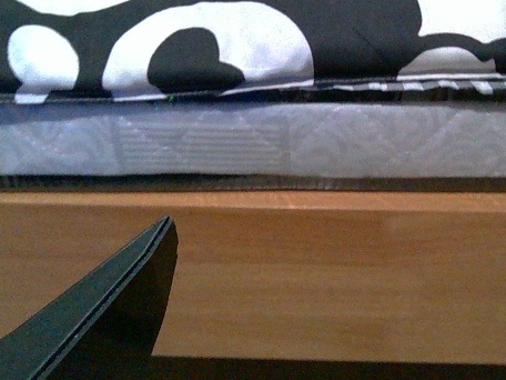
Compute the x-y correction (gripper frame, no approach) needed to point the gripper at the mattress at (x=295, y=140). Left 2.2 cm, then down 6.1 cm.
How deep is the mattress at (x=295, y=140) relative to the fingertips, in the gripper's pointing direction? Around 14.4 cm.
